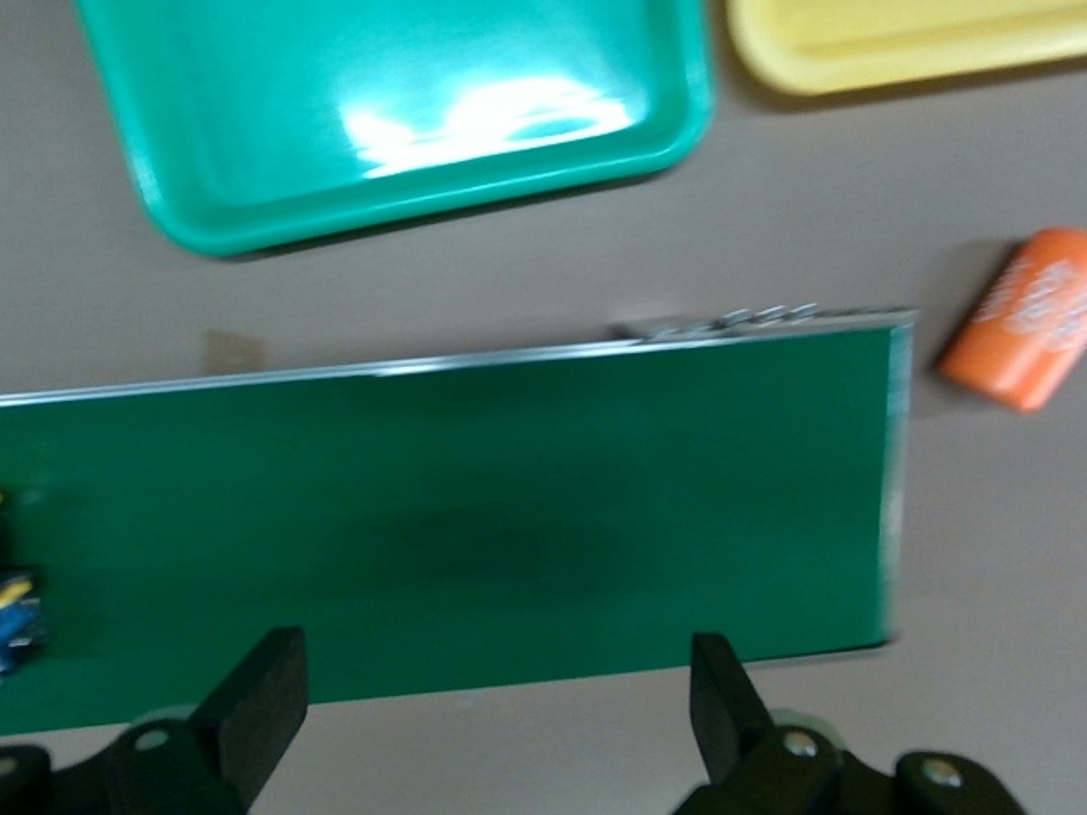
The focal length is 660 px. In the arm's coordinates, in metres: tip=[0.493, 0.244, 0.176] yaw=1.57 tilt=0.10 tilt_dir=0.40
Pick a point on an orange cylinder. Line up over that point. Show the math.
Orange cylinder: at (1021, 343)
Where the gripper would land: (508, 499)
Gap right in the picture: about 0.249 m
Gap up in the picture: about 0.055 m
Picture right, in the arm's axes = (cos(yaw), sin(yaw)) = (cos(1.57), sin(1.57)) = (0.001, 1.000)
Picture up, in the arm's axes = (-sin(yaw), cos(yaw)) = (-1.000, 0.001)
Move = gap right * picture right + gap up * picture up = 0.249 * (0.001, 1.000) + 0.055 * (-1.000, 0.001) = (-0.055, 0.249) m
New position = tip + move = (0.493, 0.244) + (-0.055, 0.249) = (0.438, 0.493) m
Length of the move = sqrt((-0.055)^2 + 0.249^2) = 0.255 m
Lined up before the move (within 0.02 m)? 0.255 >= 0.02, so no
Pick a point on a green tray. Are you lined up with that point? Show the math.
Green tray: at (281, 119)
Where the gripper would land: (508, 499)
Gap right in the picture: about -0.101 m
Gap up in the picture: about 0.163 m
Picture right, in the arm's axes = (cos(yaw), sin(yaw)) = (cos(1.57), sin(1.57)) = (0.001, 1.000)
Picture up, in the arm's axes = (-sin(yaw), cos(yaw)) = (-1.000, 0.001)
Move = gap right * picture right + gap up * picture up = -0.101 * (0.001, 1.000) + 0.163 * (-1.000, 0.001) = (-0.163, -0.101) m
New position = tip + move = (0.493, 0.244) + (-0.163, -0.101) = (0.330, 0.143) m
Length of the move = sqrt((-0.163)^2 + (-0.101)^2) = 0.192 m
Lined up (within 0.02 m)? 0.192 >= 0.02, so no
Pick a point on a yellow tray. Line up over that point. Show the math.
Yellow tray: at (805, 46)
Where the gripper would land: (508, 499)
Gap right in the picture: about 0.141 m
Gap up in the picture: about 0.193 m
Picture right, in the arm's axes = (cos(yaw), sin(yaw)) = (cos(1.57), sin(1.57)) = (0.001, 1.000)
Picture up, in the arm's axes = (-sin(yaw), cos(yaw)) = (-1.000, 0.001)
Move = gap right * picture right + gap up * picture up = 0.141 * (0.001, 1.000) + 0.193 * (-1.000, 0.001) = (-0.193, 0.141) m
New position = tip + move = (0.493, 0.244) + (-0.193, 0.141) = (0.300, 0.385) m
Length of the move = sqrt((-0.193)^2 + 0.141^2) = 0.239 m
Lined up before the move (within 0.02 m)? 0.239 >= 0.02, so no
